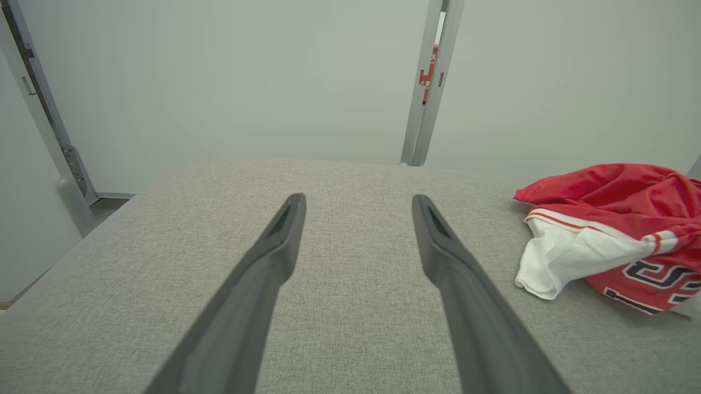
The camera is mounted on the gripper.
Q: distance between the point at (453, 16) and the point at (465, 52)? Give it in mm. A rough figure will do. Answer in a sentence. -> Taking depth into account, the point at (453, 16) and the point at (465, 52) are 89 mm apart.
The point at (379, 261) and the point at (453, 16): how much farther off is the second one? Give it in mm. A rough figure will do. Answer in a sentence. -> The point at (453, 16) is farther from the camera than the point at (379, 261) by 353 mm.
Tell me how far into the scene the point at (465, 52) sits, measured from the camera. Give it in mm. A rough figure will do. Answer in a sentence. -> From where the picture was taken, the point at (465, 52) is about 658 mm away.
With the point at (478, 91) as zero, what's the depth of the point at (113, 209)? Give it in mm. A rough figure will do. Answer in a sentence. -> Along the optical axis, the point at (113, 209) lies beyond the point at (478, 91) by 138 mm.
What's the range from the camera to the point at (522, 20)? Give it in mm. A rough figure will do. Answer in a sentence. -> The z-distance from the camera to the point at (522, 20) is 623 mm.
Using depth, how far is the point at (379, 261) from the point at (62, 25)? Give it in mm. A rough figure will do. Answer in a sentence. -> Measured in 3D, the distance from the point at (379, 261) to the point at (62, 25) is 921 mm.
